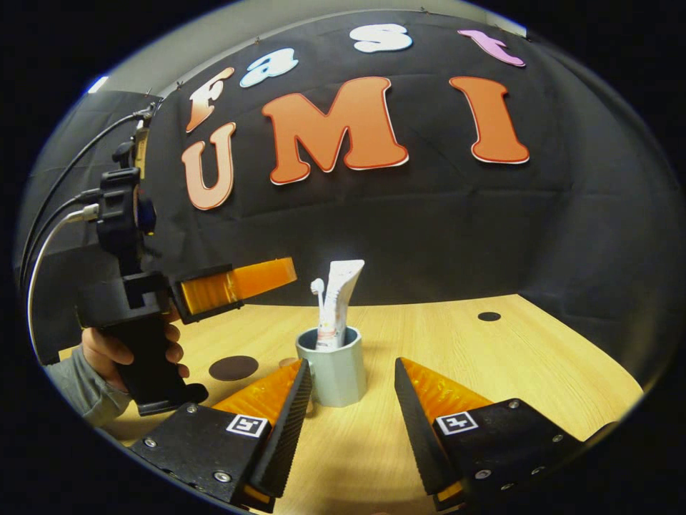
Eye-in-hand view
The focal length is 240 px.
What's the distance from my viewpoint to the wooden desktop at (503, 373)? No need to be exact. 221 mm.
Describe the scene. A pale cup holding a toothbrush and a white tube stands on a light wooden table, with gripper jaws in front of it. On the left, a hand holds another black gripper device with an orange finger. Behind the table is a black cloth backdrop with colourful letters on it.
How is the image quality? The fisheye view is reasonably clear and well lit, with curved distortion and black corners.
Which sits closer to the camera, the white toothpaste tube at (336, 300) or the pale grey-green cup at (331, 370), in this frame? The pale grey-green cup.
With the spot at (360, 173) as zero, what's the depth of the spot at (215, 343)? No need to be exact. -86 mm.
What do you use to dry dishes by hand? A tea towel
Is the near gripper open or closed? The near gripper is open, with a clear gap between its two jaws.
